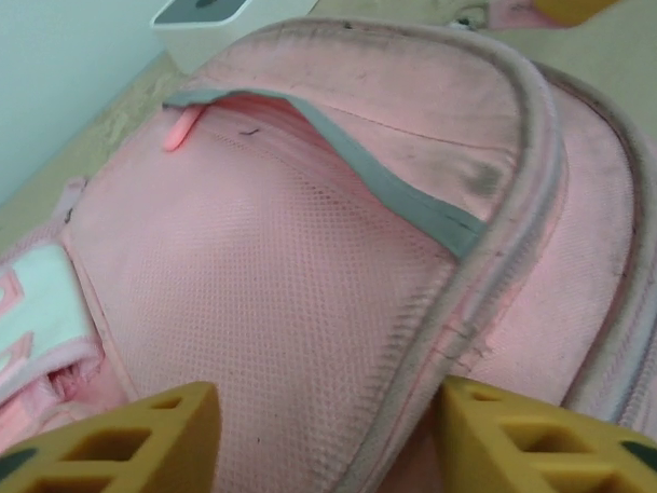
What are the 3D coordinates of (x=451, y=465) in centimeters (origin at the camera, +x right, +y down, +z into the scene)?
(2.4, 4.3, 8.3)

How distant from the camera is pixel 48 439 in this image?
67 millimetres

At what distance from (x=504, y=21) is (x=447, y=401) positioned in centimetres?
10.3

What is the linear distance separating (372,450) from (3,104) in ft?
1.867

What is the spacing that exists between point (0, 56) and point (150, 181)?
40.8 cm

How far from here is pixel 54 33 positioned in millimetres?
482

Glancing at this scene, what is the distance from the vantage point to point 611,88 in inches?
11.03

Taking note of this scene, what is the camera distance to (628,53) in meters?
0.292

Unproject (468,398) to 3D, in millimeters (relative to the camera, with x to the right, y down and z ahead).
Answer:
(26, 29, 80)

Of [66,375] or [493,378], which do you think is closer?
[493,378]

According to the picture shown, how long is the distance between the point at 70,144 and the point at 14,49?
0.117 metres

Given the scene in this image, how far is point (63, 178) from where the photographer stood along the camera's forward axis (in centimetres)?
43.6

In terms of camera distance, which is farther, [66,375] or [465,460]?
[66,375]

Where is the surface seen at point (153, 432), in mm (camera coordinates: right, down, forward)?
(-29, 31, 70)

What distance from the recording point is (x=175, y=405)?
0.081 metres

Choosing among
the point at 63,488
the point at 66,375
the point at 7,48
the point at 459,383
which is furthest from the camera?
the point at 7,48

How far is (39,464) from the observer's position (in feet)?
0.198

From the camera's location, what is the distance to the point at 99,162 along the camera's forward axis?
42.9 centimetres

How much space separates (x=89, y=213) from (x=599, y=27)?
1.207 feet

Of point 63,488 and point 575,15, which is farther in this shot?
point 575,15

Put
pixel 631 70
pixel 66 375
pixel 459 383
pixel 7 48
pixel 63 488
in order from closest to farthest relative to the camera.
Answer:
1. pixel 63 488
2. pixel 459 383
3. pixel 66 375
4. pixel 631 70
5. pixel 7 48

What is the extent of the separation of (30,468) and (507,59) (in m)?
0.141

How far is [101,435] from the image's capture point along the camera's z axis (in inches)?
2.80
